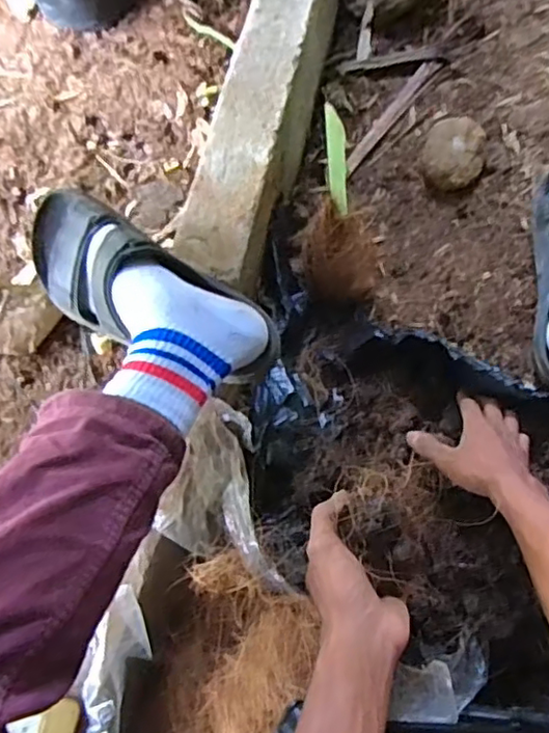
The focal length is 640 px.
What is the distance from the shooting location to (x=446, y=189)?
0.88 m

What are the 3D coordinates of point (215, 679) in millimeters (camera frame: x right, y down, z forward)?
(-53, 283, 553)

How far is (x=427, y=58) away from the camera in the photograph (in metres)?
0.98

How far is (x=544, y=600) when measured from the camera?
0.43m

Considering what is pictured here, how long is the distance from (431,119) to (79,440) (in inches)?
27.69

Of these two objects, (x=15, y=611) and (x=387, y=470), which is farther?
(x=387, y=470)

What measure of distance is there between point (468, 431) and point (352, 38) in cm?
64.7

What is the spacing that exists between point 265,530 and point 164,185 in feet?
1.99

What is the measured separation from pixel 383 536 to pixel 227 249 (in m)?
0.38

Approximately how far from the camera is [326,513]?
45.6 cm

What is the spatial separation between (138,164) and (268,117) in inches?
12.43

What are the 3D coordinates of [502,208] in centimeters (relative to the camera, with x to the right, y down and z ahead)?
(30.7, -20.4, 86.4)

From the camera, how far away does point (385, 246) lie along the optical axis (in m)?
0.87

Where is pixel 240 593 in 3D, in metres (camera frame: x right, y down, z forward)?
(-0.030, 0.212, 0.580)

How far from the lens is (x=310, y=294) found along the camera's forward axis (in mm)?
833

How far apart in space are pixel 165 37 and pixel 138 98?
108 mm

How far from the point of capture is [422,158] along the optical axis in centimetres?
90.4

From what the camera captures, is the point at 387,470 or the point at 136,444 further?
the point at 387,470

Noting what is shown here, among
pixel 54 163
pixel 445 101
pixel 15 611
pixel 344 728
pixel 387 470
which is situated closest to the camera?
pixel 344 728

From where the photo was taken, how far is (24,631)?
0.41 meters

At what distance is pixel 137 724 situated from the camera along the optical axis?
0.59 m

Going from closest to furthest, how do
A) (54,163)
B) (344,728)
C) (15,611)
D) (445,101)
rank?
(344,728)
(15,611)
(445,101)
(54,163)

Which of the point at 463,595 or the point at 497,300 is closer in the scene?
the point at 463,595
